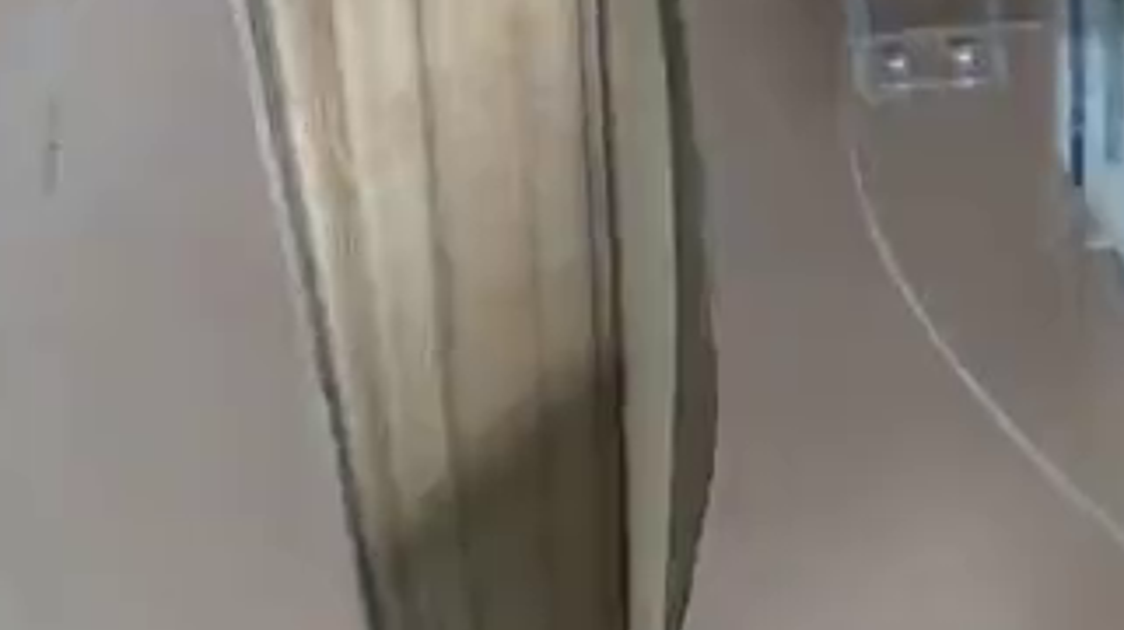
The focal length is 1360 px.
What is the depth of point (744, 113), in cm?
43.8
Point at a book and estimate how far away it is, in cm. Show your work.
Position in the image: (467, 274)
Edge pixels: (295, 254), (678, 186)
Size in pixels = sqrt((678 - 295)**2 + (254 - 186)**2) = 389 px
Physical size ~ 2.6 cm
Distance from the camera = focal length * physical size / size in pixels = 1360 * 2.6 / 389 = 9.1 cm
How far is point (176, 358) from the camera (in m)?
0.54
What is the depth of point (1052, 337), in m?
0.47
